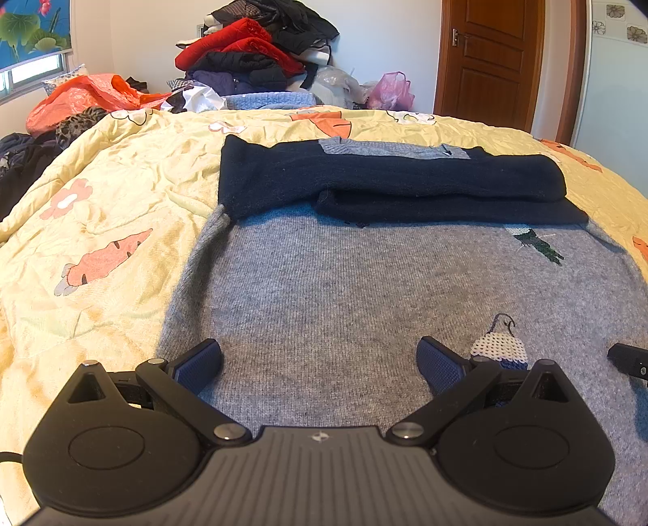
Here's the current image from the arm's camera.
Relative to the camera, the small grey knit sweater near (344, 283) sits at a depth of 179 mm.
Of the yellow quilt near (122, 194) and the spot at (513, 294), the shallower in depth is the spot at (513, 294).
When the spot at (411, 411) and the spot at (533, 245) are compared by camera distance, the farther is the spot at (533, 245).
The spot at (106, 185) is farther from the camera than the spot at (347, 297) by 138 mm.
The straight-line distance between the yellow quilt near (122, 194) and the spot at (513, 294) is 385 mm.
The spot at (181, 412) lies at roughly 65 mm from the camera.
